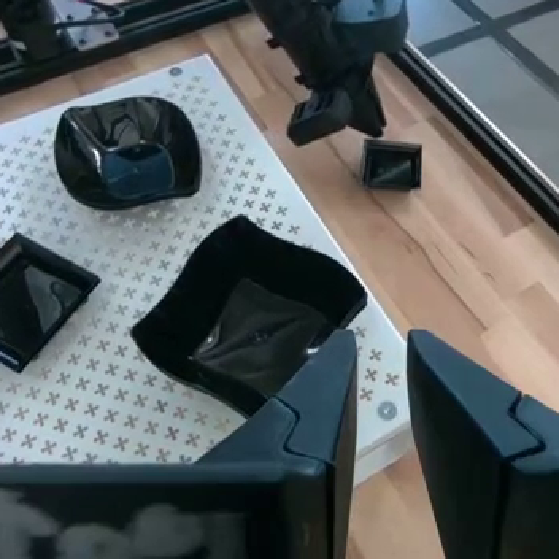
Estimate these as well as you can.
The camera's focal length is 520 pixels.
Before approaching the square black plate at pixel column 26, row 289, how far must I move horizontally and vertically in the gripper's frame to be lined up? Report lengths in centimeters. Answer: The in-plane displacement from the gripper axis to the square black plate at pixel column 26, row 289 amounts to 18.9 cm left and 5.6 cm down.
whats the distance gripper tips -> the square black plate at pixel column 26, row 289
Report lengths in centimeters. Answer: From the fingertips, the distance to the square black plate at pixel column 26, row 289 comes to 25.9 cm.
